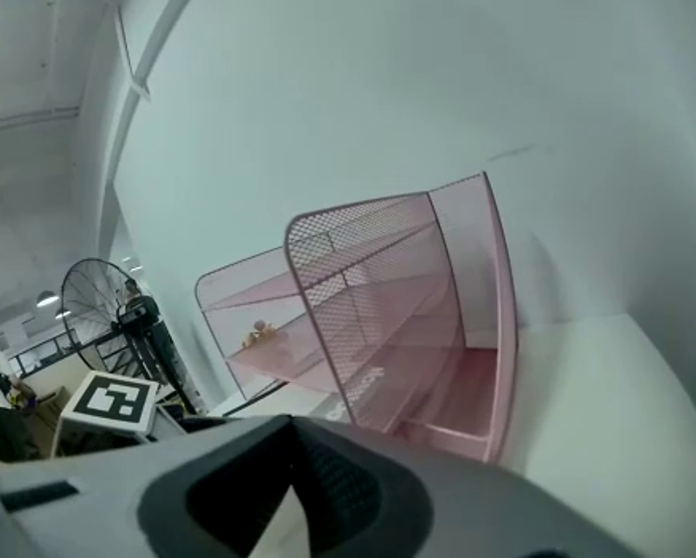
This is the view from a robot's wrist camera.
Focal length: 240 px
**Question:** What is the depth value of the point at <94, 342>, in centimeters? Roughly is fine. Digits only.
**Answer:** 161

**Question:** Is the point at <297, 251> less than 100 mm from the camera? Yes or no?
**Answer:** no

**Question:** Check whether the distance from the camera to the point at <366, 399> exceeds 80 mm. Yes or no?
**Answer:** yes

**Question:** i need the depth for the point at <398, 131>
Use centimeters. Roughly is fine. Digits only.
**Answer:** 42

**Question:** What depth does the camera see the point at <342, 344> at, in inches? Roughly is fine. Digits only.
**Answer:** 7

